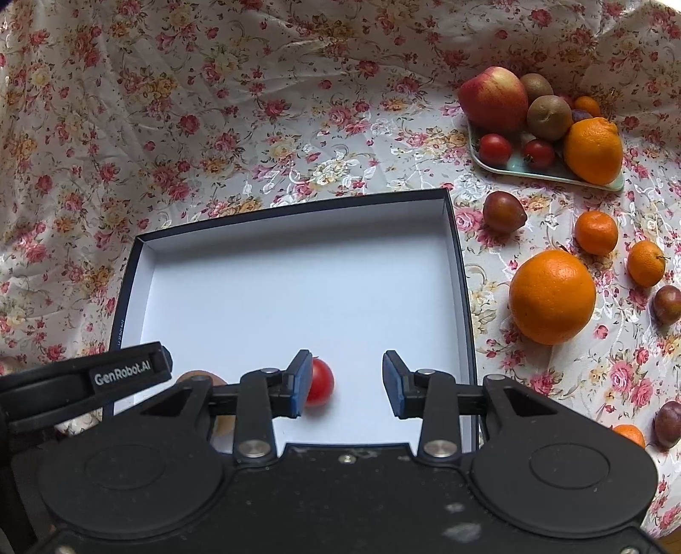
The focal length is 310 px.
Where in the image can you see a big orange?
[552, 296]

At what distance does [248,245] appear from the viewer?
0.294 meters

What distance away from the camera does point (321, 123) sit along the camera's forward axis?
34.9 centimetres

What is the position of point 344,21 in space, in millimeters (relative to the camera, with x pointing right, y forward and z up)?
(-6, 280, 301)

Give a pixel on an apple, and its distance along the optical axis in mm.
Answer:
(494, 99), 244 mm

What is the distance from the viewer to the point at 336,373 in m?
0.232

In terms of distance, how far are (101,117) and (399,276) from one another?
382 millimetres

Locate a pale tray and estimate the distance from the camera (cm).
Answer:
(549,171), 26.2 cm

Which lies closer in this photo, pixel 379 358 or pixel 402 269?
pixel 379 358

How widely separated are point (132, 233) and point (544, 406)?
1.467ft

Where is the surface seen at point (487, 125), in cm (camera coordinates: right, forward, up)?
(14.0, 27.3, 15.6)

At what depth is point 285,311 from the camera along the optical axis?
0.853 feet

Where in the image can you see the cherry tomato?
[320, 382]

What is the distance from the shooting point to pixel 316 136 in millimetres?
349

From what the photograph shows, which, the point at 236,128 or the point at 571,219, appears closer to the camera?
the point at 571,219

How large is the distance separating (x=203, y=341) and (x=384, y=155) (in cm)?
25.9

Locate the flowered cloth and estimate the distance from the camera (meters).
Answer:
(213, 128), 0.328 meters

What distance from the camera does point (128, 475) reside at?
40 millimetres

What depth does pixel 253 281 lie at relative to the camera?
278 mm

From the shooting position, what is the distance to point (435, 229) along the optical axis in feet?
0.853

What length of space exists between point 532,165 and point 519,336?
0.169 m

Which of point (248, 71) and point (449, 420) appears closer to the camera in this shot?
point (449, 420)
